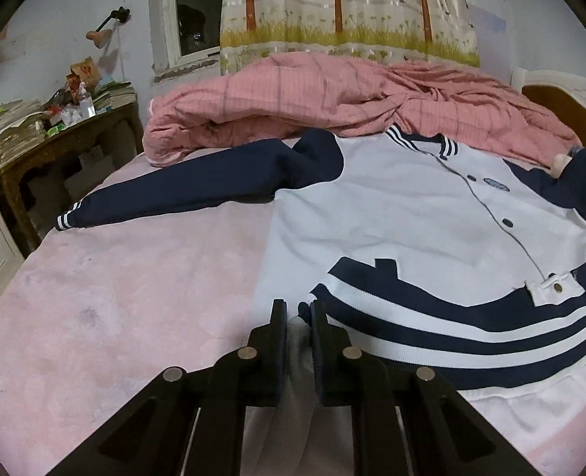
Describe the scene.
White and navy garments are spread out on a bed with a pale pink sheet, and a bunched-up pink cover lies along the far side. Two dark gripper fingers reach in from the bottom, at a fold of white and navy fabric. A wooden side table with items on it stands at the left, and a window with a pale, yellow-banded curtain is behind the bed.
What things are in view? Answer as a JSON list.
["white and navy garments", "bed with pale pink sheet", "bunched pink cover", "dark gripper fingers", "wooden side table", "items on the side table", "window", "curtain", "wall-mounted fixture"]
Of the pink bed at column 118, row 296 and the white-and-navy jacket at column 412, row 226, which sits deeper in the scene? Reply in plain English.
The white-and-navy jacket lies farther out.
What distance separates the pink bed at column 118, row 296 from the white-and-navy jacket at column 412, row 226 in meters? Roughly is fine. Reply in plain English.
0.30 meters or so.
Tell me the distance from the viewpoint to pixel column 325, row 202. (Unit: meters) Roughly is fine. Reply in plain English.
Close to 0.27 meters.
